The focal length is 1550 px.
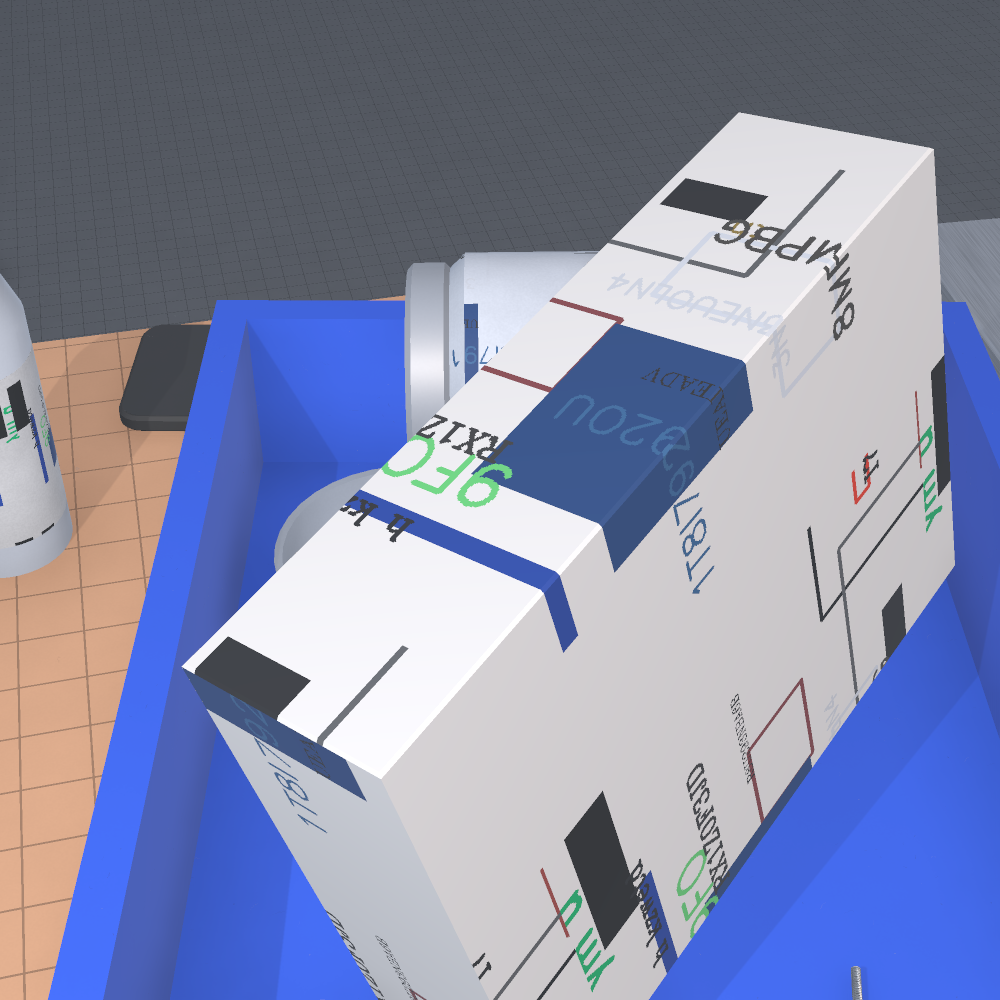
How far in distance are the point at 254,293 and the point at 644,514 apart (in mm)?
1960

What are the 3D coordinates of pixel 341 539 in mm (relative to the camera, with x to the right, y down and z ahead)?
(-35, 9, 343)

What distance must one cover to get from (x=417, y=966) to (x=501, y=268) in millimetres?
245

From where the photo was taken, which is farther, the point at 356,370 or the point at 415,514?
the point at 356,370

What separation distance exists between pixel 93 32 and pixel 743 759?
2.807m

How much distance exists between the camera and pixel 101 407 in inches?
27.14

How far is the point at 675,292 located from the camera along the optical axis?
14.89 inches

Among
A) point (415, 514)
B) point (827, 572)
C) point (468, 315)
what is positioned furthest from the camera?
point (468, 315)

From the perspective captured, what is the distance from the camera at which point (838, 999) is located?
0.462 meters

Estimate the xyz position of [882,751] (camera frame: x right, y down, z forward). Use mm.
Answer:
(132, 87, 536)

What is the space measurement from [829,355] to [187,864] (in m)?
0.256

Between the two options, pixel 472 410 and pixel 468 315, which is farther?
pixel 468 315

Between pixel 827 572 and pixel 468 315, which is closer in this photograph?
pixel 827 572

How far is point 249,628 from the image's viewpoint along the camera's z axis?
0.330m

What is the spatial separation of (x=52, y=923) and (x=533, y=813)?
213 millimetres

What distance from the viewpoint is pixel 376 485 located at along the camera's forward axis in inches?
13.92

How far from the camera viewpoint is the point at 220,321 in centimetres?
60.8

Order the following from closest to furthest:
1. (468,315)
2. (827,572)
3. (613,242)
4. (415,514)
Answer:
(415,514) < (613,242) < (827,572) < (468,315)

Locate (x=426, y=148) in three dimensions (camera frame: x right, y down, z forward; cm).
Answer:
(-12.2, -58.5, 258.2)

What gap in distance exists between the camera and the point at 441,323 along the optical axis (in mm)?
516

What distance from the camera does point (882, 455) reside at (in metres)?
0.431

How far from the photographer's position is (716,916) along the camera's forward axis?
484mm

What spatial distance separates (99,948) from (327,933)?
0.335ft
